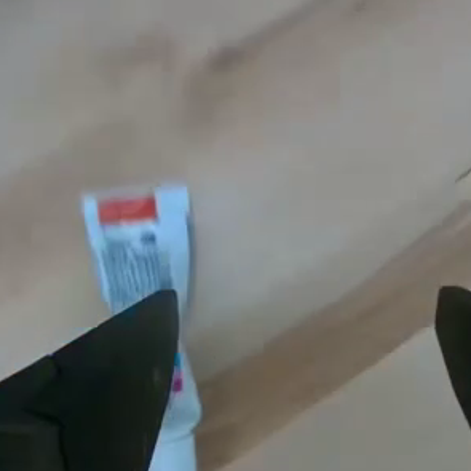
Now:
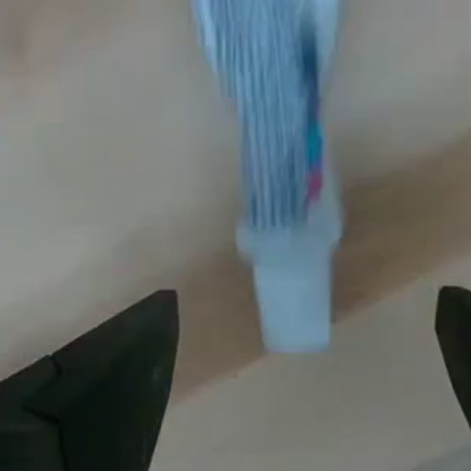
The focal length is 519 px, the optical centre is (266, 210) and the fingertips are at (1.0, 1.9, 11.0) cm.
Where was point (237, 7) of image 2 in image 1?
[122, 264]
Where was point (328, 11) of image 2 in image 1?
[181, 260]
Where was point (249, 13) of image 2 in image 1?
[130, 266]
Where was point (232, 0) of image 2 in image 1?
[118, 261]
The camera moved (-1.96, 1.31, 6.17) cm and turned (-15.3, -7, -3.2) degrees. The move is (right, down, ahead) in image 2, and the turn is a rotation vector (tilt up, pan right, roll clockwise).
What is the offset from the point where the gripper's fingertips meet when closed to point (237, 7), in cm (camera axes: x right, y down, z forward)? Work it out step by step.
Same point in image 1: (122, 264)
Lens distortion: small
With the camera's turn undone = (122, 264) rotated by (15.3, 7, 3.2) degrees = (189, 118)
Shift in y = 118 - 7 = 111 px
Pixels from centre = 118 - 210 = -92 px
Depth = (focal length · move down - pixels from centre · move ahead) / shift = (519 · 1.31 - (-92) · 6.17) / 111 = (679.89 - (-567.64)) / 111 = 1247.53 / 111 = 11.2 cm
Right of the camera = (x - centre x) · depth / focal length = (237 - 266) · 11.2 / 519 = -0.6 cm
Down from the camera = (y - centre y) · depth / focal length = (7 - 210) · 11.2 / 519 = -4.4 cm
Offset = (right, down, depth) - fingertips = (-0.6, -4.4, 11.2) - (1.0, 1.9, 11.0) = (-1.6, -6.3, 0.2) cm
Would closing now pinch that exact spot? no
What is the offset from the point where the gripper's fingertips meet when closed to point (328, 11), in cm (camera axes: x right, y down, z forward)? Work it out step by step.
Same point in image 1: (181, 260)
Lens distortion: small
With the camera's turn undone = (181, 260) rotated by (15.3, 7, 3.2) degrees = (246, 117)
Shift in y = 117 - 11 = 106 px
Pixels from centre = 117 - 210 = -93 px
Depth = (focal length · move down - pixels from centre · move ahead) / shift = (519 · 1.31 - (-93) · 6.17) / 106 = (679.89 - (-573.81)) / 106 = 1253.7 / 106 = 11.8 cm
Right of the camera = (x - centre x) · depth / focal length = (328 - 266) · 11.8 / 519 = 1.4 cm
Down from the camera = (y - centre y) · depth / focal length = (11 - 210) · 11.8 / 519 = -4.5 cm
Offset = (right, down, depth) - fingertips = (1.4, -4.5, 11.8) - (1.0, 1.9, 11.0) = (0.4, -6.4, 0.8) cm
Would closing now pinch that exact spot? no
